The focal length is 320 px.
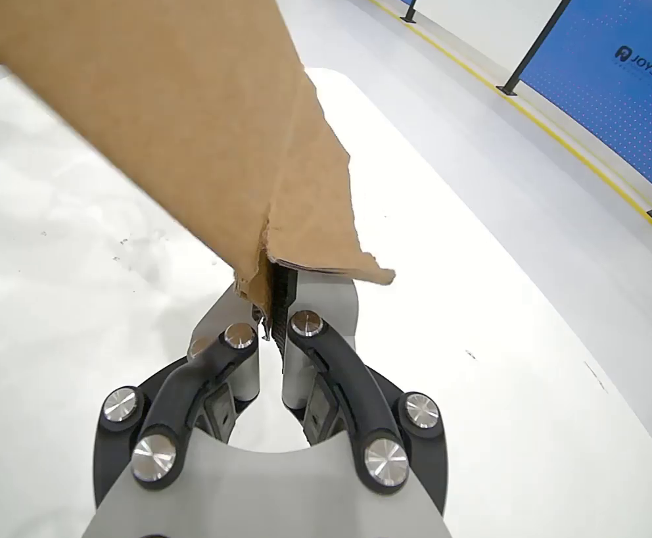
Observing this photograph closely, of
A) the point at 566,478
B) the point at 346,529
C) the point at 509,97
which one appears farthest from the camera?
the point at 509,97

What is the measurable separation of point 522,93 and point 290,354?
306.4 cm

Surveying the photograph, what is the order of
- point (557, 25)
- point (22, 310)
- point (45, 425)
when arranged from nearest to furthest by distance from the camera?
point (45, 425)
point (22, 310)
point (557, 25)

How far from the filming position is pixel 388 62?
90.42 inches

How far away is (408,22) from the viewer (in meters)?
2.942

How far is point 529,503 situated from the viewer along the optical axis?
267mm

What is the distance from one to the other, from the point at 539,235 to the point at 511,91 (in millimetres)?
1531

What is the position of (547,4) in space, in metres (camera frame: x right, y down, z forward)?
(1.534, -1.784, 2.072)

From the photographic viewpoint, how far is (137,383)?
0.226 meters

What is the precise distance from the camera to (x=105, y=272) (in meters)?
0.261

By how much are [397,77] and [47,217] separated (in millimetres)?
2433

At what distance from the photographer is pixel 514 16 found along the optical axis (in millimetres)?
2258

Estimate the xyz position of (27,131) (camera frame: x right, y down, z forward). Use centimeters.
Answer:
(-36.4, -16.5, 31.6)

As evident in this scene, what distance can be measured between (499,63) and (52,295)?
3.181m

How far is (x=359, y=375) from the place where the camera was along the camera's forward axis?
3.03 inches

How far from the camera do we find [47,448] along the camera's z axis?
0.616 ft

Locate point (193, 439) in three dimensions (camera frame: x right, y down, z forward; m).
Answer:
(-0.027, 0.035, 0.062)

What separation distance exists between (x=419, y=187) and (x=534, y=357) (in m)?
0.241

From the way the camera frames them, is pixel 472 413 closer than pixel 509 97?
Yes

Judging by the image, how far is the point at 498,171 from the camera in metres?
1.814

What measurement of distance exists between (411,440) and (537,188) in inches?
84.28

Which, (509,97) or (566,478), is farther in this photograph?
(509,97)

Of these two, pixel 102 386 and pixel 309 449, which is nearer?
pixel 309 449
